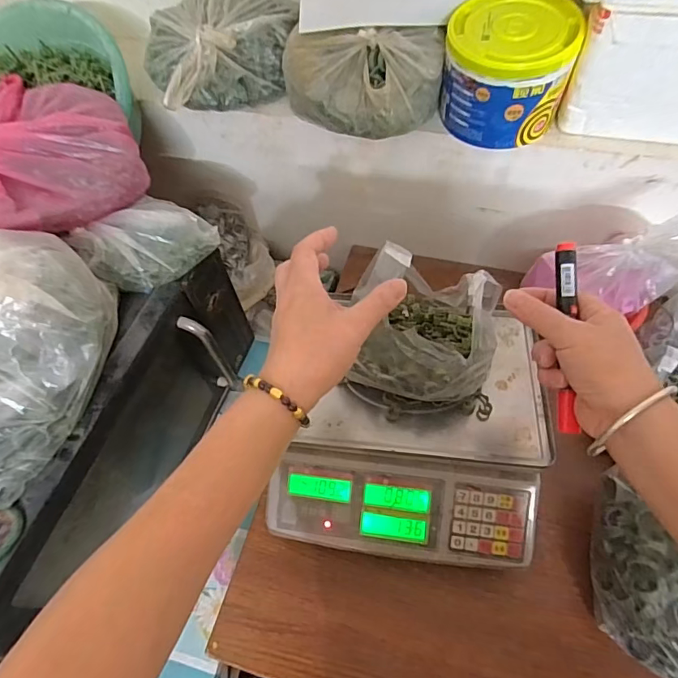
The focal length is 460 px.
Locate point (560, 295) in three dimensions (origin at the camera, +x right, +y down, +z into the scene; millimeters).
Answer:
(172, -34, 357)

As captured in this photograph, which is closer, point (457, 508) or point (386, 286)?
point (386, 286)

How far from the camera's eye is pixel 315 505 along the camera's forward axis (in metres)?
0.494

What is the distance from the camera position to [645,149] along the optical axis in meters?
0.525

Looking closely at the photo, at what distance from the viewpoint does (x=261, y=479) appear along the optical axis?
28.7 cm

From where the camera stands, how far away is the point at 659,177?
1.780 feet

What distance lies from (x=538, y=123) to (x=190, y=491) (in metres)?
0.530

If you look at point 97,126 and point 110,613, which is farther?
point 97,126

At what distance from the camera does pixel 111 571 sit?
23.9 centimetres

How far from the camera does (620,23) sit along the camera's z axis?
1.440ft

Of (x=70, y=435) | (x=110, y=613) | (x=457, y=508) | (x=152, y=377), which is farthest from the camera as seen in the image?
(x=152, y=377)

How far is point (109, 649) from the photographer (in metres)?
0.228

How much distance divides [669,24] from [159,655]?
647 millimetres

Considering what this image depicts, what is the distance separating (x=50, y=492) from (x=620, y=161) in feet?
2.268

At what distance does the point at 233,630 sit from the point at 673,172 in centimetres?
71.3

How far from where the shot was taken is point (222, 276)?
606mm

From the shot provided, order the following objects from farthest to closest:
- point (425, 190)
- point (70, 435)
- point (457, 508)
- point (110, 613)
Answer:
point (425, 190) → point (457, 508) → point (70, 435) → point (110, 613)

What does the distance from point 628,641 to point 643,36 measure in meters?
0.581

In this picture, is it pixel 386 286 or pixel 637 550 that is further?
pixel 637 550

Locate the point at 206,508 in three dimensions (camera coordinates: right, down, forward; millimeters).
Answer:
(-75, 97, 262)

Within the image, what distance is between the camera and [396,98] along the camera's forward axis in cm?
52.9

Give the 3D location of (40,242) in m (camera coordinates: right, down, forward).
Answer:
(-0.267, -0.086, 0.412)

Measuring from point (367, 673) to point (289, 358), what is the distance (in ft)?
1.245
